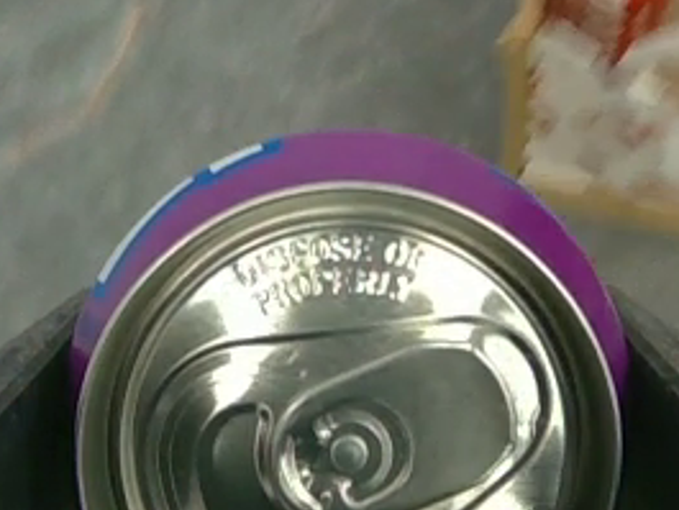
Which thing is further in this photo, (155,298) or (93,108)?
(93,108)

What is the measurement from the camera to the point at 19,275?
1.714 feet

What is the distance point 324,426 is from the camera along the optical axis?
0.097 meters

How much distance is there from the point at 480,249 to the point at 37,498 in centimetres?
5.3

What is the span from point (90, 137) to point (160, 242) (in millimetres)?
458

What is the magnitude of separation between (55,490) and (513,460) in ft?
0.166

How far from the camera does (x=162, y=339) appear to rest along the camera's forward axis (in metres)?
0.099

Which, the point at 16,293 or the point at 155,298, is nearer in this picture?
the point at 155,298

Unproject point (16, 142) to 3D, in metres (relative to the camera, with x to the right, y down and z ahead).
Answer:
(-0.175, -0.062, 0.544)

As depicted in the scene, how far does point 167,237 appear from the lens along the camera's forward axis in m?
0.099

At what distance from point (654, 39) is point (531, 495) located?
252 mm

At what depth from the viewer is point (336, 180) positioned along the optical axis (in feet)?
0.318

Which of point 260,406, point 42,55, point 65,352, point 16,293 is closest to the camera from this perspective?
point 260,406

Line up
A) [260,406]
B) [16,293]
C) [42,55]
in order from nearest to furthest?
1. [260,406]
2. [16,293]
3. [42,55]

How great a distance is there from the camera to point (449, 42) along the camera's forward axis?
0.521 metres

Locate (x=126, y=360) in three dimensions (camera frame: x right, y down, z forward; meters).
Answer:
(-0.021, 0.010, 0.100)

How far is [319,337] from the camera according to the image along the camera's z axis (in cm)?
9.7

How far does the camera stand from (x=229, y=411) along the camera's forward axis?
0.098 metres

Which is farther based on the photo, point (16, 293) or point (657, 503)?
point (16, 293)

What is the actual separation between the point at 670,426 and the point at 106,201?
1.496 ft

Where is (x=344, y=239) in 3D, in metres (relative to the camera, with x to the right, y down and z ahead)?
(0.001, -0.002, 0.097)

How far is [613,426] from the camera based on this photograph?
0.327 feet

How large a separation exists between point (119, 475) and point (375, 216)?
0.117 feet
